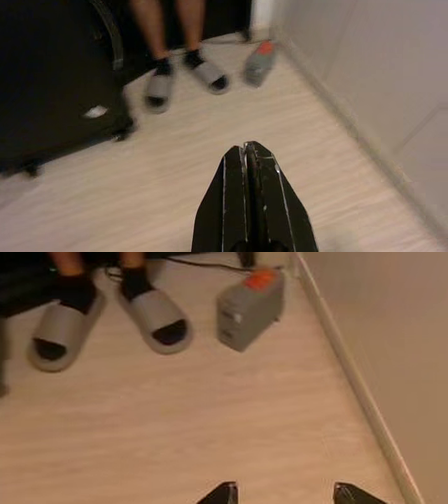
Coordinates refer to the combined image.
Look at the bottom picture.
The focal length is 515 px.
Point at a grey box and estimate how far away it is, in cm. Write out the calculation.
Pixel: (251, 305)
Edges: (218, 334), (283, 276)
Size in the image = sqrt((283 - 218)^2 + (334 - 276)^2) = 87 px
True size ≈ 19.7 cm
Depth = focal length * true size / size in the image = 515 * 19.7 / 87 = 116.6 cm
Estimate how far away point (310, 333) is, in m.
1.200
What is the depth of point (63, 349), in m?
1.112
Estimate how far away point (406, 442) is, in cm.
87.4
